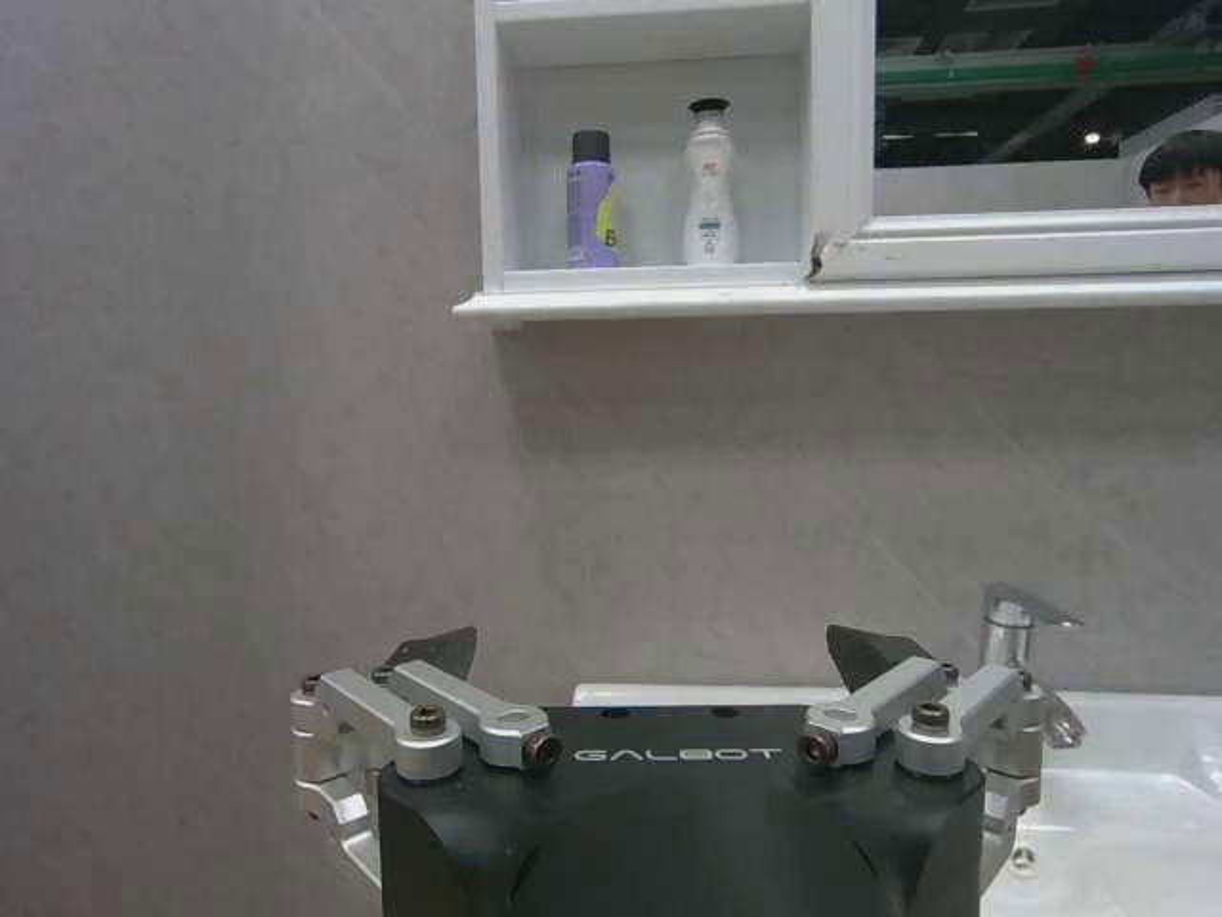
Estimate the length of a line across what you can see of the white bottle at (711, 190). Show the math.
Actual size: about 14.1 cm
Edges: (711, 98), (711, 262)
Size in pixels = 262 - 98 = 164 px
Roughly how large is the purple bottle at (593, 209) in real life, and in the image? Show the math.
Actual size: about 11.8 cm
Edges: (593, 130), (593, 266)
Size in pixels = 266 - 130 = 136 px
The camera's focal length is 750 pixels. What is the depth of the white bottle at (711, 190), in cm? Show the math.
Distance from the camera = focal length * actual size / size in pixels = 750 * 14.1 / 164 = 64.5 cm
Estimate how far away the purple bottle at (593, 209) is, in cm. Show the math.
Distance from the camera = focal length * actual size / size in pixels = 750 * 11.8 / 136 = 65.1 cm
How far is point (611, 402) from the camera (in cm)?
74.9
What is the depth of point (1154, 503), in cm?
70.1
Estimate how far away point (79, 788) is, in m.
0.891
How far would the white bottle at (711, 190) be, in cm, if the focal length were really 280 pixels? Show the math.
Distance from the camera = focal length * actual size / size in pixels = 280 * 14.1 / 164 = 24.1 cm
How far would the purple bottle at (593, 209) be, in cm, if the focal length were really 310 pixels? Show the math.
Distance from the camera = focal length * actual size / size in pixels = 310 * 11.8 / 136 = 26.9 cm
